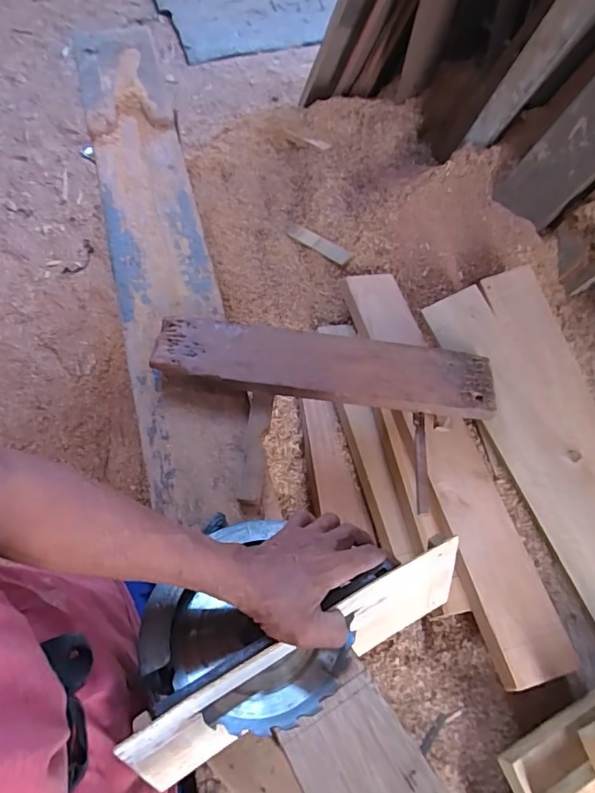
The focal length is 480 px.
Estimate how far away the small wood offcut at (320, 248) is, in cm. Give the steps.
Opposite edges: (289, 227), (349, 261)
Real size ≈ 15.8 cm
Size in the image = sqrt((349 - 289)^2 + (261 - 227)^2) = 69 px
Depth = focal length * real size / size in the image = 480 * 15.8 / 69 = 109.9 cm
